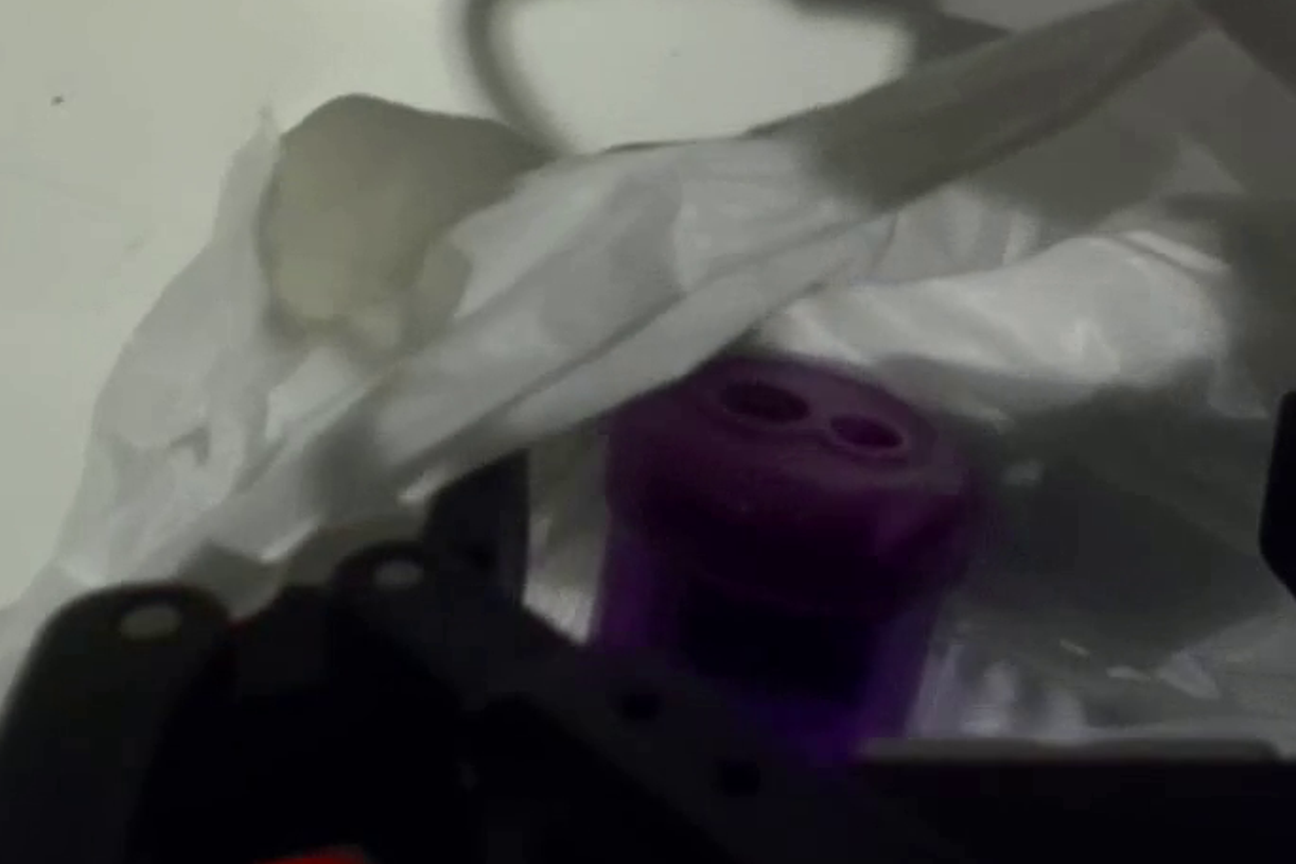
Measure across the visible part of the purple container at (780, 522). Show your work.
Physical span ≈ 4.0 cm
Edges: (605, 479), (936, 603)
Apparent span = √((936 − 605)² + (603 − 479)²) = 353 px
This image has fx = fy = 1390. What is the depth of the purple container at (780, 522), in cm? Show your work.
Depth = focal length × physical span ÷ apparent span = 1390 × 4.0 ÷ 353 = 15.8 cm
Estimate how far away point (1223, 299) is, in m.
0.18
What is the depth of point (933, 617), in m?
0.16
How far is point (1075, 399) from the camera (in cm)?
18.3
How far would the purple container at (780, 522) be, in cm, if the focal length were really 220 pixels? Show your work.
Depth = focal length × physical span ÷ apparent span = 220 × 4.0 ÷ 353 = 2.5 cm
